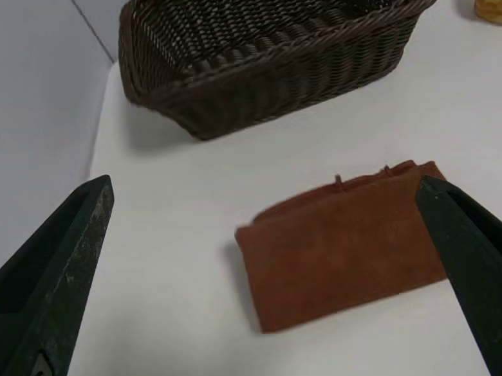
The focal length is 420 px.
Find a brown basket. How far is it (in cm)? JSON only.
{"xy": [252, 38], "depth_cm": 52.2}
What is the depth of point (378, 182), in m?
0.33
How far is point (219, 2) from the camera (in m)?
0.49
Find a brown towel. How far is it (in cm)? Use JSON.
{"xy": [338, 250], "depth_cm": 30.0}
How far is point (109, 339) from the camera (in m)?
0.37
